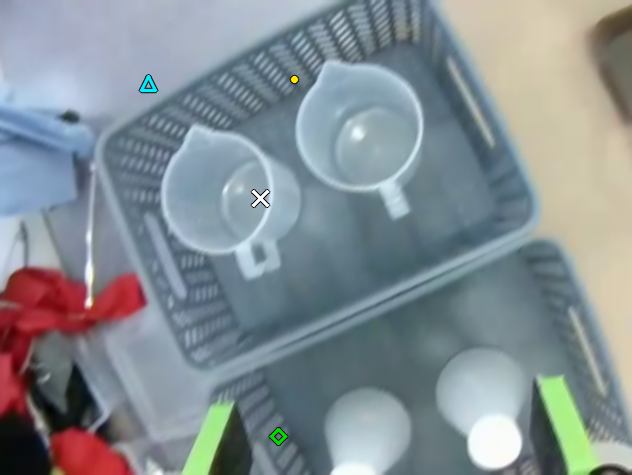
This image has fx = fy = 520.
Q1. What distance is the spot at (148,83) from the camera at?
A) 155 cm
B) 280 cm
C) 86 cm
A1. A

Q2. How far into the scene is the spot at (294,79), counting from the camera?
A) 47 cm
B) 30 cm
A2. A

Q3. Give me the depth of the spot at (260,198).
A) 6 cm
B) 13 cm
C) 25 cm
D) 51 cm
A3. D

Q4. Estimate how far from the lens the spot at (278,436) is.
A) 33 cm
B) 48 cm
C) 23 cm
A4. B

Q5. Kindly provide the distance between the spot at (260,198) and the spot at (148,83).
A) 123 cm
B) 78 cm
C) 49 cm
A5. A

